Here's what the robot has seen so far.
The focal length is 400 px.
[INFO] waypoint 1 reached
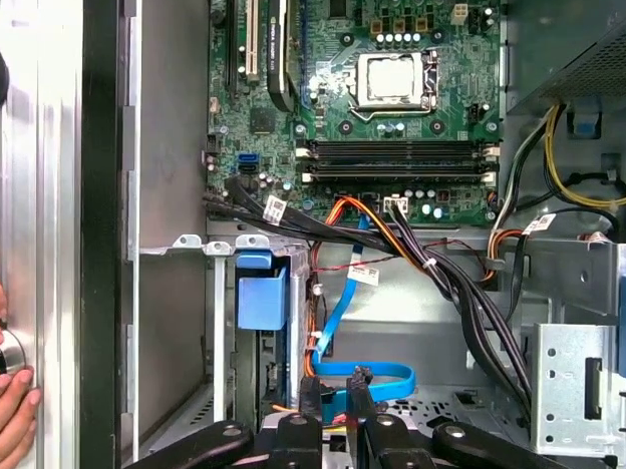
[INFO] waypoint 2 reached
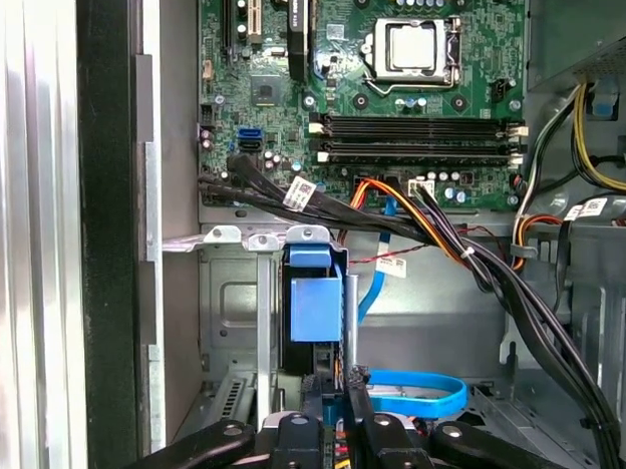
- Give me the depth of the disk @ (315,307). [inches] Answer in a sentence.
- The distance from the camera to the disk @ (315,307) is 6 inches.
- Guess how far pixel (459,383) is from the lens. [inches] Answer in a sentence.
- The camera sees pixel (459,383) at a depth of 8 inches.
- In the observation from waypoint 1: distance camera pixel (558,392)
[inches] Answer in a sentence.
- Relative to the camera, pixel (558,392) sits at a depth of 7 inches.
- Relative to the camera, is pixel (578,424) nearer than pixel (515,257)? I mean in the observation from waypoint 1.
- Yes.
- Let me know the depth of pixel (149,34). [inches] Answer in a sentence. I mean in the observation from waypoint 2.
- The distance between the camera and pixel (149,34) comes out to 6 inches.
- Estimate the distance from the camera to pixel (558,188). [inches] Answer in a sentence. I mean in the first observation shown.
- The range from the camera to pixel (558,188) is 11 inches.
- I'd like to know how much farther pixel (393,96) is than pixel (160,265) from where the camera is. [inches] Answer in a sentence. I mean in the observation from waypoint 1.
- Taking pixel (160,265) as the reference, pixel (393,96) is farther away by 2 inches.
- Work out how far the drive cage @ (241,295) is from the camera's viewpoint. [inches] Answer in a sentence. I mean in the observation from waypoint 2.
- From the lens, the drive cage @ (241,295) is about 12 inches away.
